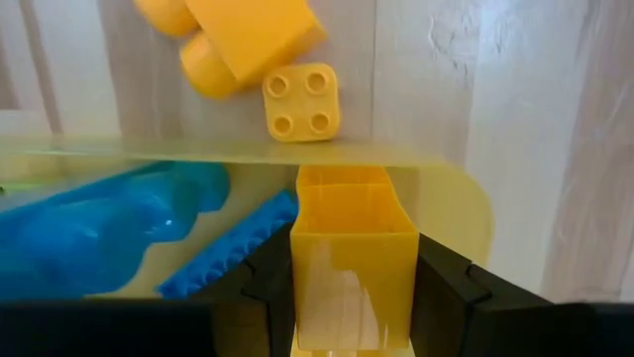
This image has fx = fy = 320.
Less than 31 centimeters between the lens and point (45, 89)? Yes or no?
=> Yes
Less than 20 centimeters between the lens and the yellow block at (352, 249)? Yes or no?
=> Yes
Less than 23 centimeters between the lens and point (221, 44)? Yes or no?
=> Yes
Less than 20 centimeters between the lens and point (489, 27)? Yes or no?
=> Yes
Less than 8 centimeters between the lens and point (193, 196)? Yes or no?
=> No
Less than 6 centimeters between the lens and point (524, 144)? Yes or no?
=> No
